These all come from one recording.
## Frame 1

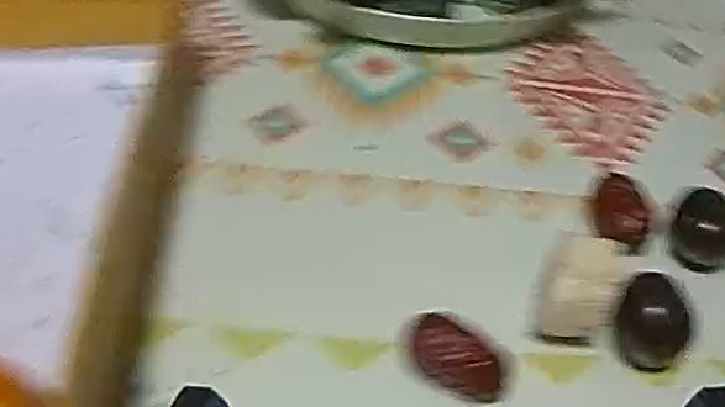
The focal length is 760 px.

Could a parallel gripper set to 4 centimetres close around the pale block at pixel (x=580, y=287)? Yes.
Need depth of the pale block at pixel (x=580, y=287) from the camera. About 21.3 centimetres.
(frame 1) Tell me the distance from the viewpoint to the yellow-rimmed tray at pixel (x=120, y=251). 19.0 centimetres or so.
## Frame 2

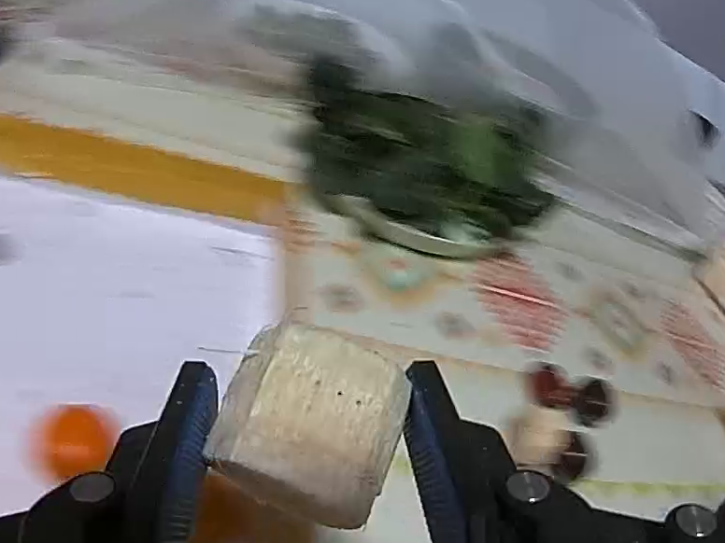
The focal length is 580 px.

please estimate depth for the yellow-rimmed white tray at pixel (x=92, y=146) The camera is 30.7 centimetres from the yellow-rimmed white tray at pixel (x=92, y=146).
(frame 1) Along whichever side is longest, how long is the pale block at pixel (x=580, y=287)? About 3.4 centimetres.
